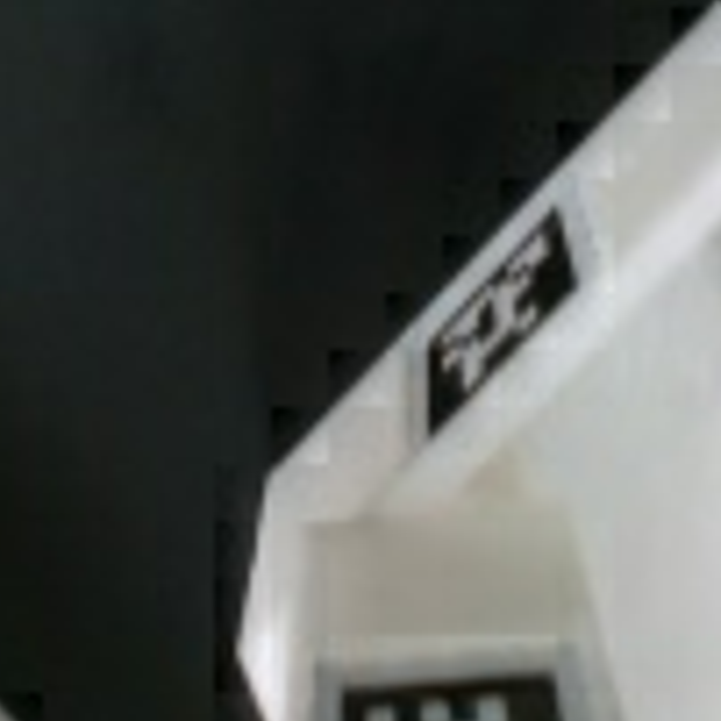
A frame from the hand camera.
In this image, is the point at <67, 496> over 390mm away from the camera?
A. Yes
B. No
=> B
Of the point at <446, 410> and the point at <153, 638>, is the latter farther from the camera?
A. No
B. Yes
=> B
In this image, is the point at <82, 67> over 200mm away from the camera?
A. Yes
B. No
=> B
